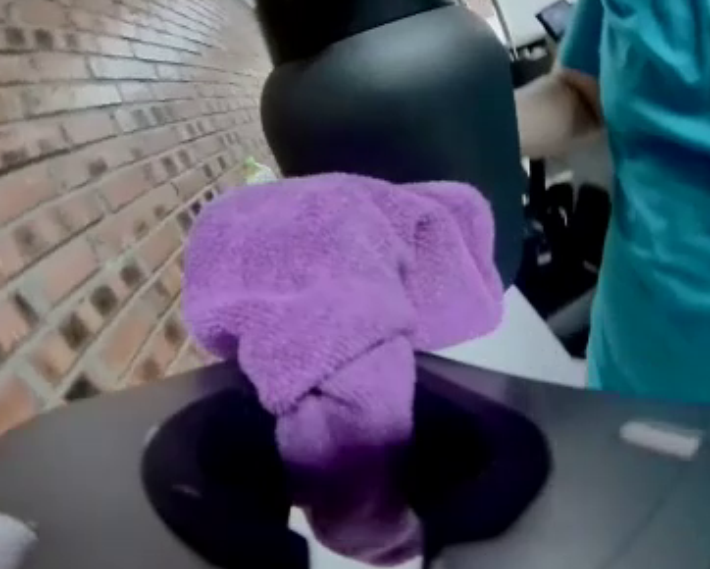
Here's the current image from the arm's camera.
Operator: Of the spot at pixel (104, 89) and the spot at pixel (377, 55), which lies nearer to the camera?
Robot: The spot at pixel (377, 55)
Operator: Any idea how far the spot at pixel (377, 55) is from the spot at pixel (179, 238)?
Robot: 22.1 inches
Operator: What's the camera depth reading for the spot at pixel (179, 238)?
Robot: 20.6 inches
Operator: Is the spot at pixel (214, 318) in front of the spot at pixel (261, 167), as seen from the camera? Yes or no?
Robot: Yes
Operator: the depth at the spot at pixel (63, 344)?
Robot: 10.6 inches
